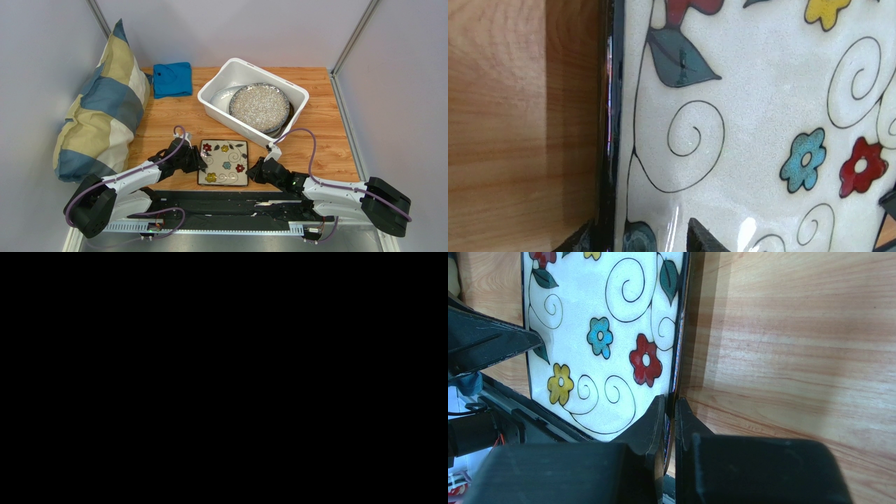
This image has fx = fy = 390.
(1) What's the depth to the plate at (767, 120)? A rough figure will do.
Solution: It's about 17cm away.
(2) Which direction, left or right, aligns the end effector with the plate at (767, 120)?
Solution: My answer: right.
